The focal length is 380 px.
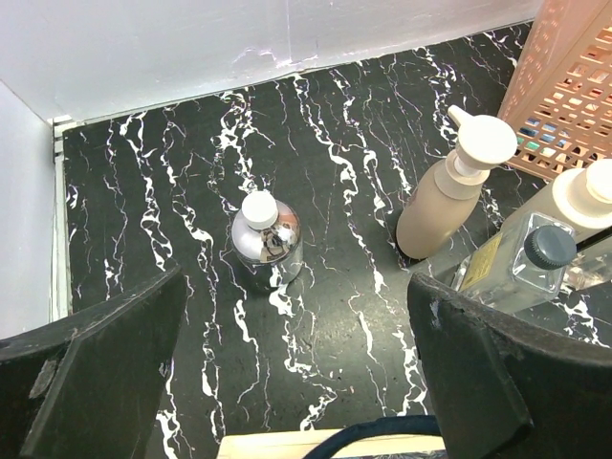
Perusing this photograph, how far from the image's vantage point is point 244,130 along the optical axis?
1.856 ft

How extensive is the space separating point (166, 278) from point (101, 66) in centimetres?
52.0

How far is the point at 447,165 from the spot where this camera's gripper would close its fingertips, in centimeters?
25.5

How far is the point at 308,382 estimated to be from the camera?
0.432 meters

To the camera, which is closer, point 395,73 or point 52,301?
point 52,301

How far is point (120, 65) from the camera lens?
1.740ft

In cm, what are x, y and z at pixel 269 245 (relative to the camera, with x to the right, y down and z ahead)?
(-2.9, 1.3, 36.7)

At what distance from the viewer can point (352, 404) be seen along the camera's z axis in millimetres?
423

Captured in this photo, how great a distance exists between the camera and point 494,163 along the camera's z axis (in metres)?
0.301

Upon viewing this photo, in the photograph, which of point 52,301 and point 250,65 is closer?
point 52,301

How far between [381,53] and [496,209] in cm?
31.7

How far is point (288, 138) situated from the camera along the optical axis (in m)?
0.559

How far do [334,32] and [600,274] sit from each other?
0.483 m

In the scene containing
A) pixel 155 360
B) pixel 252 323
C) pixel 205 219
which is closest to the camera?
pixel 155 360

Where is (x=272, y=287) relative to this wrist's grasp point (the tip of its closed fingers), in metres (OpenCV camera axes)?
(-0.032, 0.051, 0.325)

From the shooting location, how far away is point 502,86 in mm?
587

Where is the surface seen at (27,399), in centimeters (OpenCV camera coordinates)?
(-4.7, 2.9, 6.4)

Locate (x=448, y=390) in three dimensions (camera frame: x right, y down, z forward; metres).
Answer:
(0.043, 0.045, 0.106)

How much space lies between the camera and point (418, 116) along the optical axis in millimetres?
569

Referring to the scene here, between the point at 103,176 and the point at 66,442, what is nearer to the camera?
the point at 66,442

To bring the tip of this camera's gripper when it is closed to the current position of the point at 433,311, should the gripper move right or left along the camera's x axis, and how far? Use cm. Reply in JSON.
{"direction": "right", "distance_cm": 4.4}

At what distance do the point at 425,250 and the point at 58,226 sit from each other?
490 mm

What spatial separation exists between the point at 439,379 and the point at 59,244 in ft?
1.769

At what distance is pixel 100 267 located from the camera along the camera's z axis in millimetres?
489

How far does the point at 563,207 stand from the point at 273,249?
0.295m

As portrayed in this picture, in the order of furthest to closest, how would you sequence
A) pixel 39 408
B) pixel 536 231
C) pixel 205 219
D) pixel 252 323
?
pixel 205 219
pixel 252 323
pixel 536 231
pixel 39 408

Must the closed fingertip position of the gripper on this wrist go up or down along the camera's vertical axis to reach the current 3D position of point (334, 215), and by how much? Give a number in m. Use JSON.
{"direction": "up", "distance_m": 0.041}
